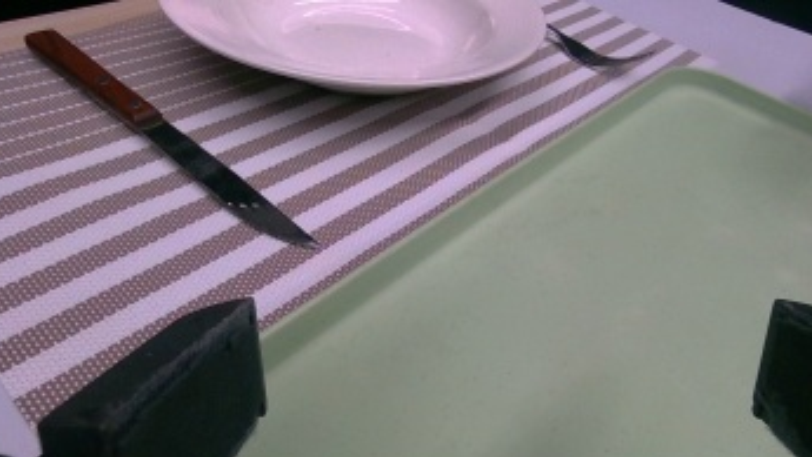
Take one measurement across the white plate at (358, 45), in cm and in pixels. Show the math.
Physical span ≈ 15.8 cm
Edge pixels: (210, 47), (535, 47)
Span in pixels = 535 - 210 = 325 px
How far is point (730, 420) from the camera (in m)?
0.174
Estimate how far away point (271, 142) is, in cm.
24.2
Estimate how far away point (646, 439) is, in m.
0.165
